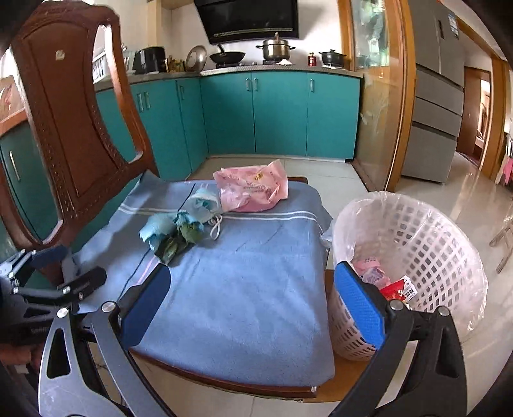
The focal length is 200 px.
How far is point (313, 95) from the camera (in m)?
1.260
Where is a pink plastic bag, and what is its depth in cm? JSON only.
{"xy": [246, 189], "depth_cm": 34.9}
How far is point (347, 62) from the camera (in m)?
1.307
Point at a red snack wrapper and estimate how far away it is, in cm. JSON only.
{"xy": [394, 291], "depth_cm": 24.6}
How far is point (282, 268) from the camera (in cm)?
25.0
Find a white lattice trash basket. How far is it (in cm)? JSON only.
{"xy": [414, 241], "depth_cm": 29.0}
